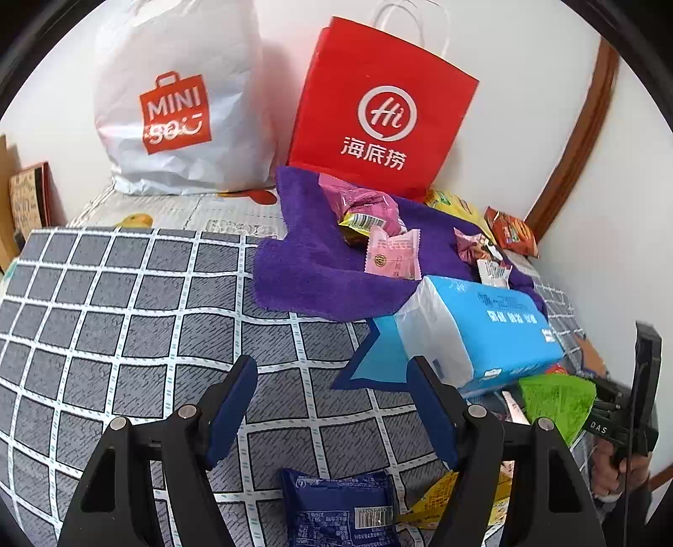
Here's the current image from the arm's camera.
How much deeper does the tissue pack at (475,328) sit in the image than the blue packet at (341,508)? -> 0.052m.
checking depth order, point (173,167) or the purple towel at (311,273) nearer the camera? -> The purple towel at (311,273).
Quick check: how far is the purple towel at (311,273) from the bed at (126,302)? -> 0.142m.
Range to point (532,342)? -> 0.162m.
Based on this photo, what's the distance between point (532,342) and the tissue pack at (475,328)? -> 0.072m.
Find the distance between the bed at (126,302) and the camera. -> 0.146m.
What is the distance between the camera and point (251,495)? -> 0.096m.
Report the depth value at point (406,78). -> 0.244m.
